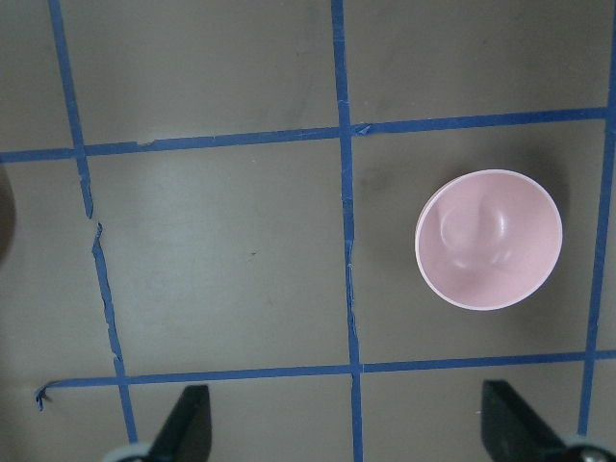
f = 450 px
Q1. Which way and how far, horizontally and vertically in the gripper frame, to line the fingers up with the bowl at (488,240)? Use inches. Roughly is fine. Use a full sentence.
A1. Move the gripper 6 in to the right and 1 in up.

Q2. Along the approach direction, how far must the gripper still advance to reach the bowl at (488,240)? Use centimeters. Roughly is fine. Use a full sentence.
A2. Ignoring sideways offset, the bowl at (488,240) is ahead of the fingertips along the gripper's axis by 26 cm.

